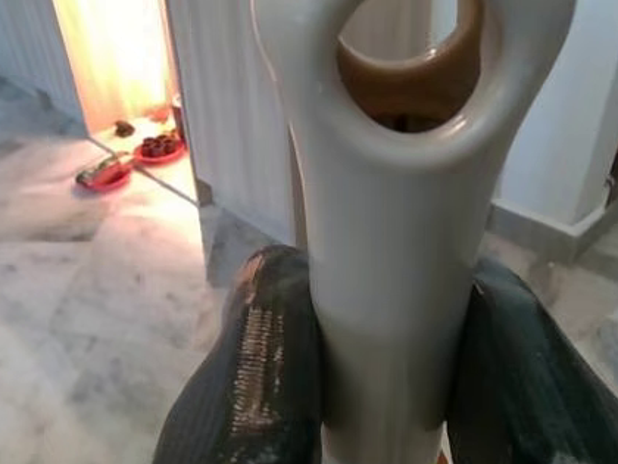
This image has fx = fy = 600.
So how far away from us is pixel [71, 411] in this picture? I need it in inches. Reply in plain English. The z-distance from the camera to pixel [71, 411] is 41.0 in.
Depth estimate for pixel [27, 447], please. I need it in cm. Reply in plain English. Relative to the camera, pixel [27, 447] sits at a depth of 98.8 cm.
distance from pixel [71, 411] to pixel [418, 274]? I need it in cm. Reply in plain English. From pixel [71, 411] to pixel [418, 274] it is 110.3 cm.
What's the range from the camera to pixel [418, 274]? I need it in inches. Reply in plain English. Pixel [418, 274] has a depth from the camera of 2.6 in.
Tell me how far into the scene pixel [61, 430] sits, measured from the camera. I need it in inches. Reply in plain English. Pixel [61, 430] is at a depth of 39.8 in.
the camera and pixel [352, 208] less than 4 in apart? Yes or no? Yes
